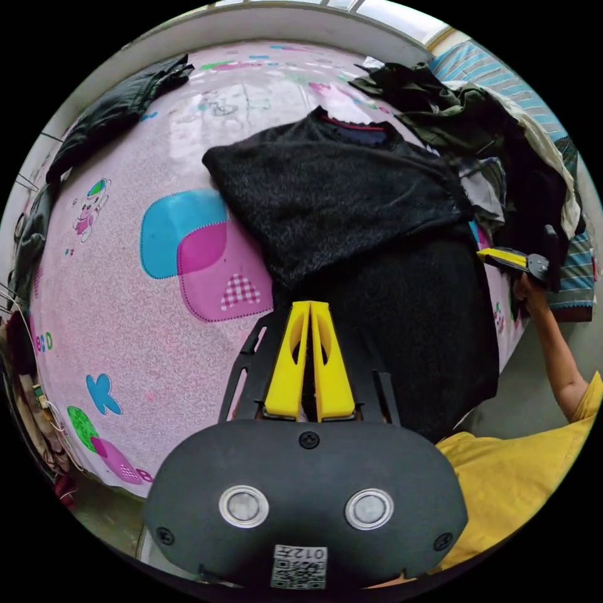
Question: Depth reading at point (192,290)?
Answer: I'd estimate 15.2 cm.

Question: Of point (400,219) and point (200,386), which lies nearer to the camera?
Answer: Point (200,386) is closer to the camera.

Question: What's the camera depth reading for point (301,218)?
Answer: Somewhere near 15.3 cm.

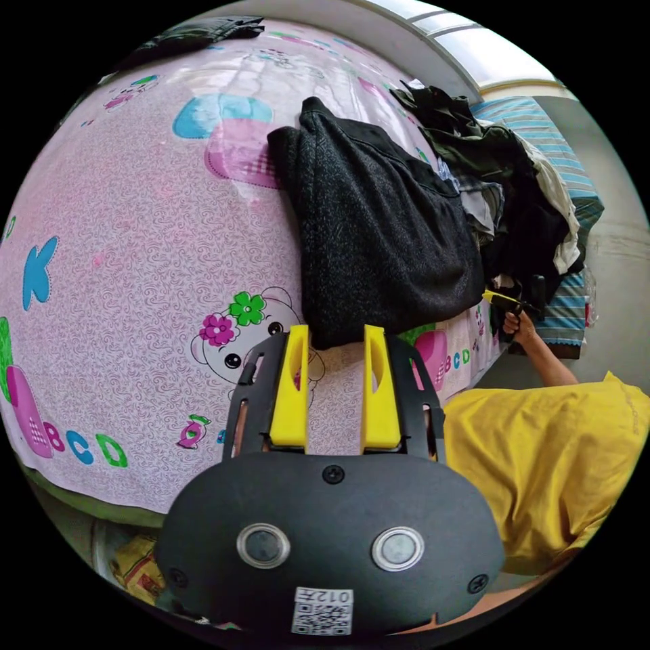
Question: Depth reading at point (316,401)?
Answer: I'd estimate 17.1 cm.

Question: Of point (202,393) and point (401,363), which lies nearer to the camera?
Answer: Point (401,363) is closer to the camera.

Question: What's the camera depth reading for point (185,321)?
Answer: Somewhere near 11.3 cm.

